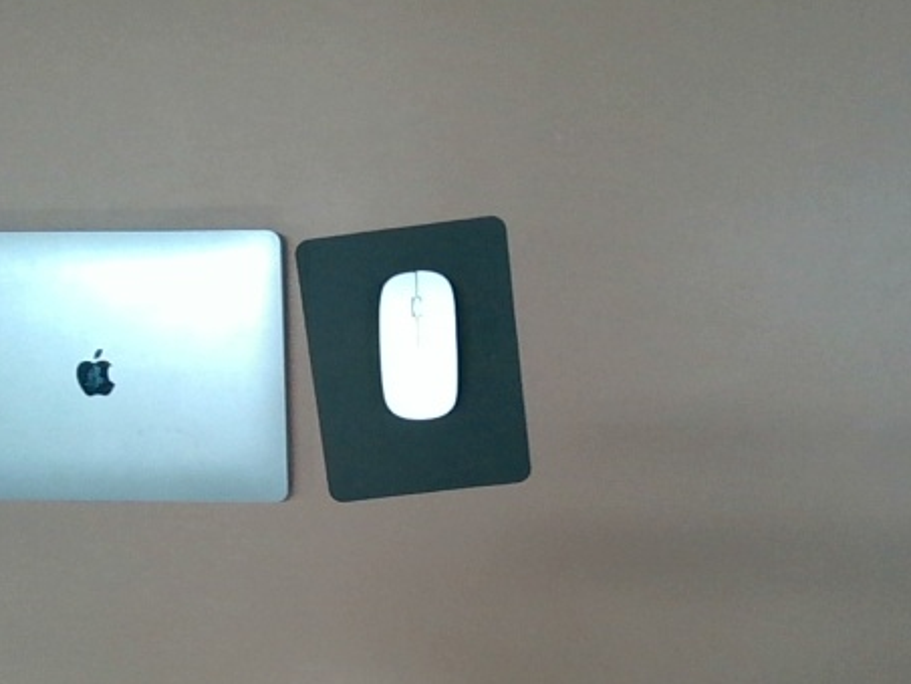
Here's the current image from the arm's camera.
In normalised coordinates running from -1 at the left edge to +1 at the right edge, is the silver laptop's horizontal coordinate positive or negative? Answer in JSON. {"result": "negative"}
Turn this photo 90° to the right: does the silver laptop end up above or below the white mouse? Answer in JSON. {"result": "above"}
